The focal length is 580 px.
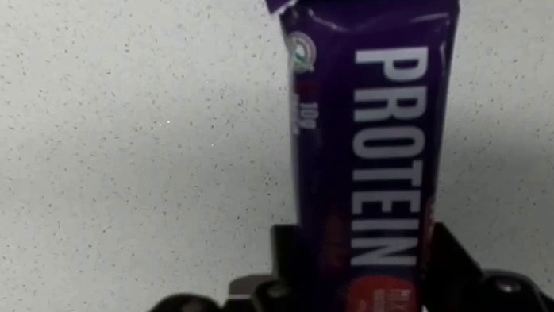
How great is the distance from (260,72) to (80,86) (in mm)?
147

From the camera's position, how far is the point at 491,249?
1.738ft

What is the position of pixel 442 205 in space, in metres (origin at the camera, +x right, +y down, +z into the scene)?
(0.145, 0.044, 0.515)

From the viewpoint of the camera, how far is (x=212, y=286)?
52.8 cm

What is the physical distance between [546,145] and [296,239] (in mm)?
420

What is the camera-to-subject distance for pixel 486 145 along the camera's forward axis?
1.645 ft

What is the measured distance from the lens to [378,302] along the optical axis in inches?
5.71

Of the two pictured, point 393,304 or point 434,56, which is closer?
point 434,56

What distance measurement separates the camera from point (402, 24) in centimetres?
12.2

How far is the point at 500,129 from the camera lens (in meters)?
0.498

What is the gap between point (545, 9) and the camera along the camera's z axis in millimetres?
471

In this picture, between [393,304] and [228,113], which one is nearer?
[393,304]

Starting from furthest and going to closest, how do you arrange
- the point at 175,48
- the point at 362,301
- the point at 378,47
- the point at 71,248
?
the point at 71,248 > the point at 175,48 > the point at 362,301 > the point at 378,47

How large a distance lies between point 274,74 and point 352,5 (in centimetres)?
35.6

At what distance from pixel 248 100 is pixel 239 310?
0.364m

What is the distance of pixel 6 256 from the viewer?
1.672ft

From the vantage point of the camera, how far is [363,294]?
144 millimetres

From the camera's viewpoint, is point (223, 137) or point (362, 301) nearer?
point (362, 301)

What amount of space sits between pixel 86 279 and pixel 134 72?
19.7 centimetres

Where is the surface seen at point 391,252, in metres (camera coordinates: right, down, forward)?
(0.028, 0.024, 0.141)

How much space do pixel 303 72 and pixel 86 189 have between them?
1.342ft

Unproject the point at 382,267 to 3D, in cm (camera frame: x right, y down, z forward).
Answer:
(2.6, 2.8, 14.2)

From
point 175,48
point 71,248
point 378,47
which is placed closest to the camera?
point 378,47
